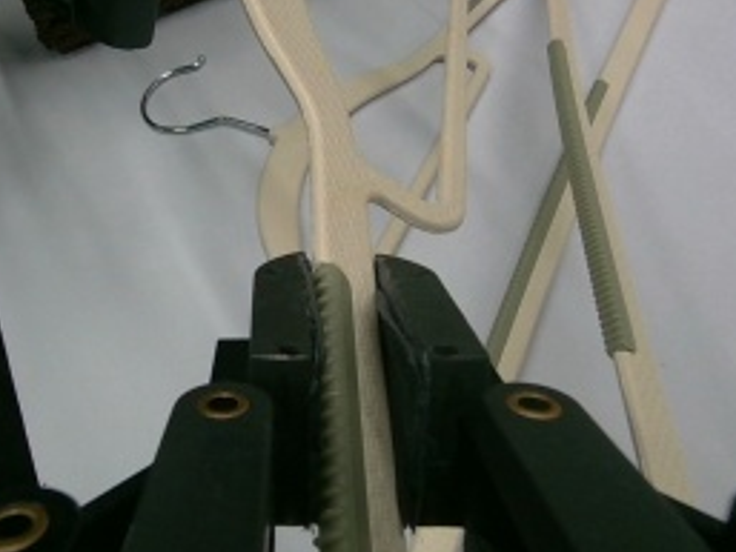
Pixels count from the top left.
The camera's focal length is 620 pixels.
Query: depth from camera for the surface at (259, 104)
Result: 290 millimeters or so.
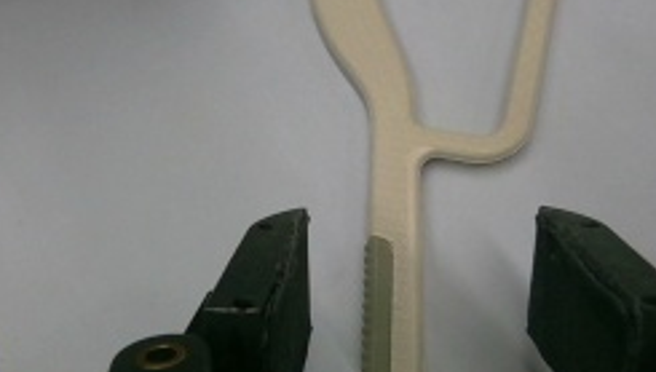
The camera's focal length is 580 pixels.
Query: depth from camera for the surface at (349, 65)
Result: 146 millimeters or so.
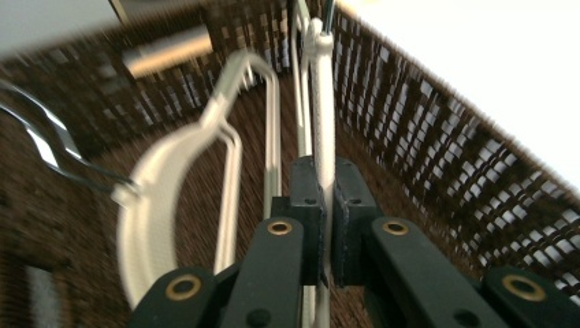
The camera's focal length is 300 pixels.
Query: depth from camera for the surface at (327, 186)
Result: 91 millimeters or so.
